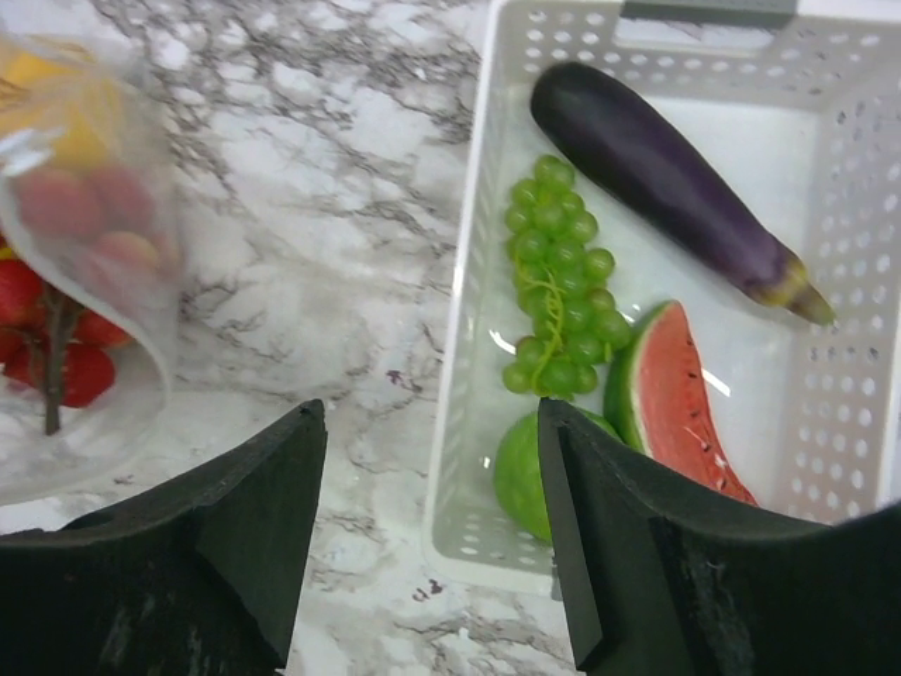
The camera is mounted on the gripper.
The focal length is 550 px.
> Splitting the photo into two halves along a vertical line through the gripper, is the purple eggplant missing from the right or left part?
Left.
> Looking from the camera, on which side of the knobbly fruit at (89,369) would you fail to find the purple eggplant, right or left?
Left.
> Which is nearer to bumping into the bottom border of the picture: the knobbly fruit at (89,369) or the purple eggplant?
The knobbly fruit.
> If the robot grabbed at the view's centre and missed the knobbly fruit at (89,369), on which side of the knobbly fruit at (89,369) did that attempt land, left or right?
Right.
